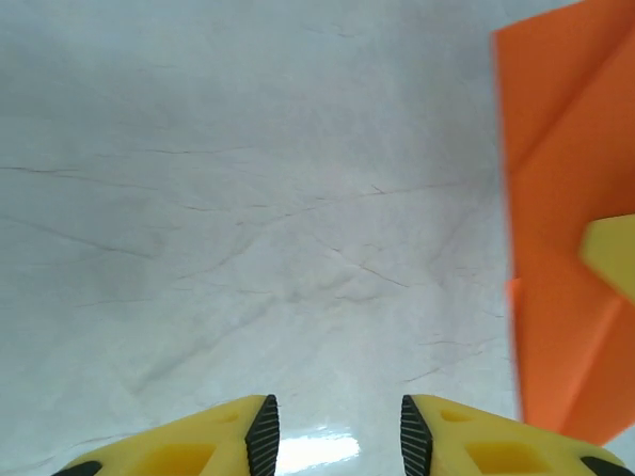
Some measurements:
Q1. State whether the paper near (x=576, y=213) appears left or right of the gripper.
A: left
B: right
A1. B

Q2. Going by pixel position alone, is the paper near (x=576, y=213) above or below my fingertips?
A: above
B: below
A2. A

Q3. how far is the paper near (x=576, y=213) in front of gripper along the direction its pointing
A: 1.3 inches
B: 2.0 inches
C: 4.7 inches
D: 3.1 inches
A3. D

